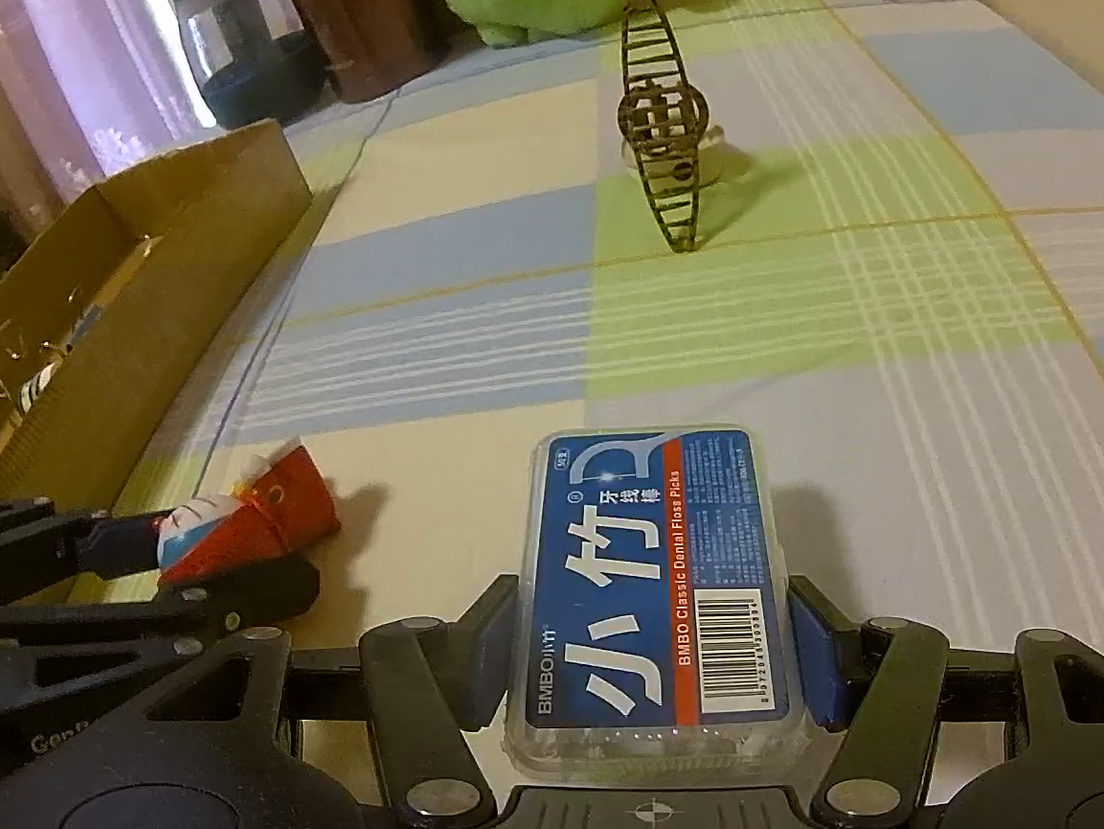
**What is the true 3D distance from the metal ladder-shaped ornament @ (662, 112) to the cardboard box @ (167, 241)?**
Roughly 25.3cm in a straight line.

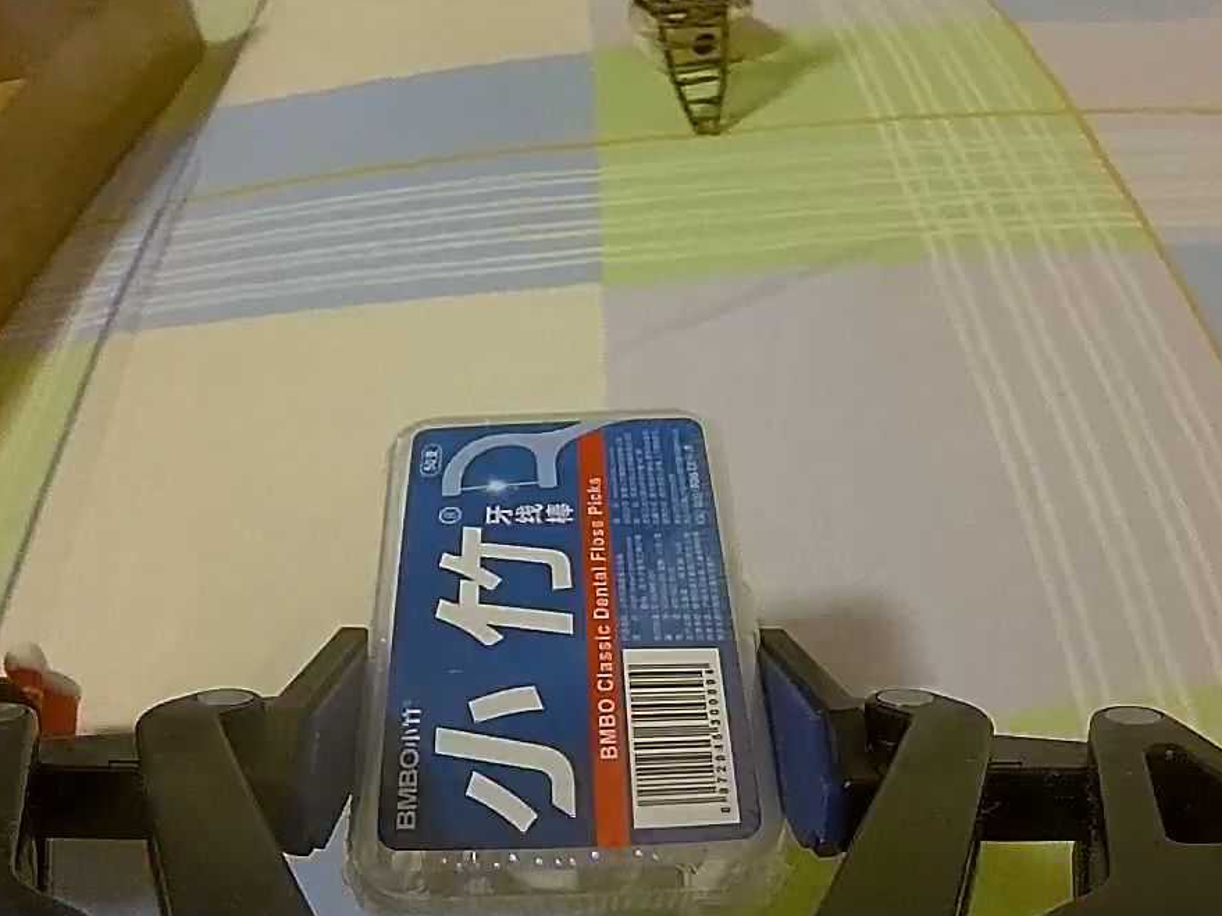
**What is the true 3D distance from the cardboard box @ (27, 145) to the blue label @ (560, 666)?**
Roughly 34.0cm in a straight line.

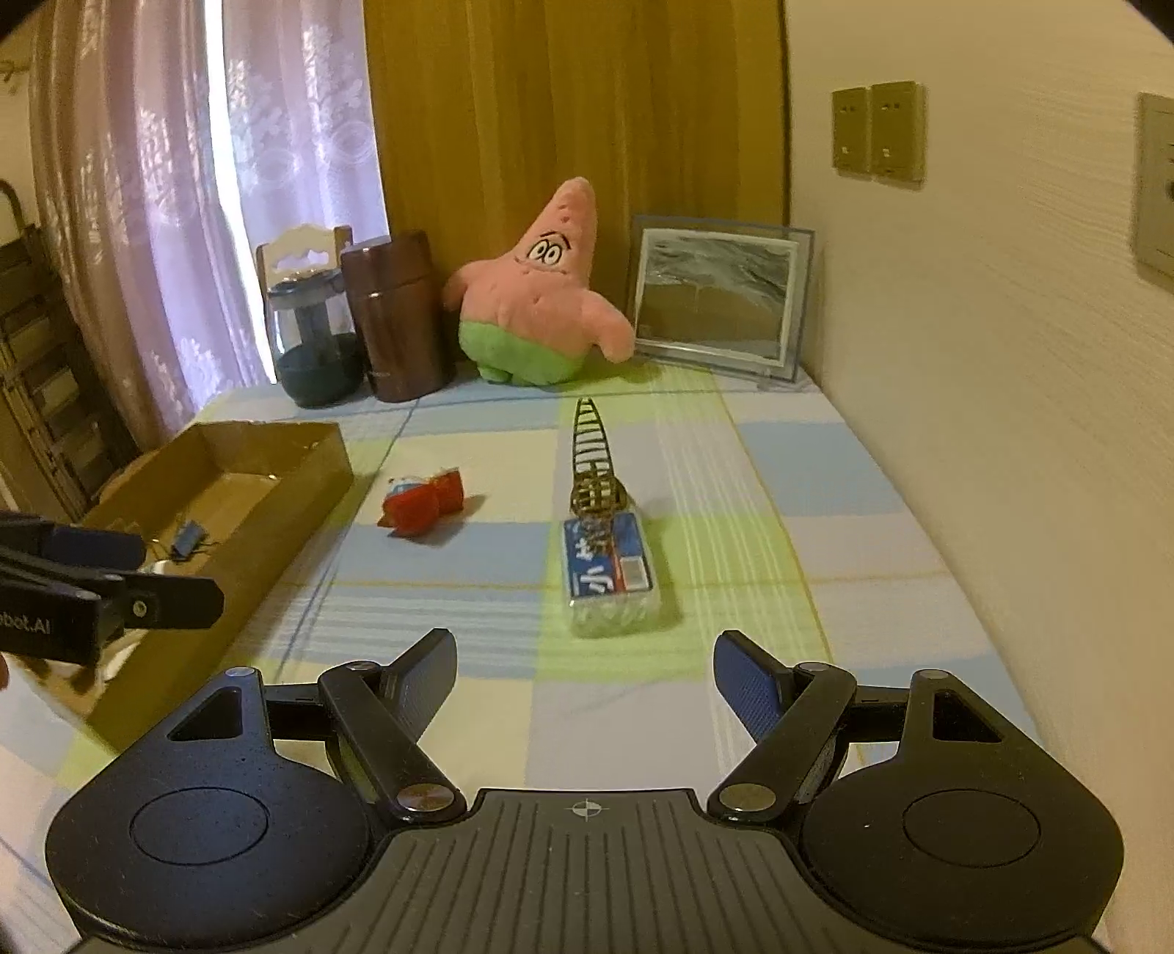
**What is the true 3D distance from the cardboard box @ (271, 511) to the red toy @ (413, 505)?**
Roughly 11.5cm in a straight line.

